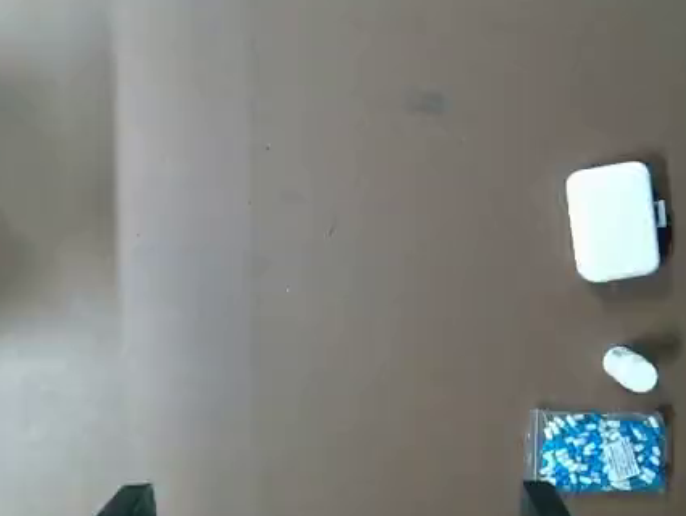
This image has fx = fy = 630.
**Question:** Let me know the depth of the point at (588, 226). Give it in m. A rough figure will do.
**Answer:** 0.58 m

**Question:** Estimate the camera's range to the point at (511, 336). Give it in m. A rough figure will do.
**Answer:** 0.62 m

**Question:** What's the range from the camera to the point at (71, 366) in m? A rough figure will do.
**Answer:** 0.65 m

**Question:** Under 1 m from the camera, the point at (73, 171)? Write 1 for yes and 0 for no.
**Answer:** 1

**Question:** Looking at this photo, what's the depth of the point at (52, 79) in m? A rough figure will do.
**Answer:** 0.62 m

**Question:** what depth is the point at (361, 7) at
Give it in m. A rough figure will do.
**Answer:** 0.60 m

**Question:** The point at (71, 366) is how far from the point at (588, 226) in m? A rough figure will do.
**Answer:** 0.53 m

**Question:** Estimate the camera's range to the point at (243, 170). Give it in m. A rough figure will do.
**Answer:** 0.62 m

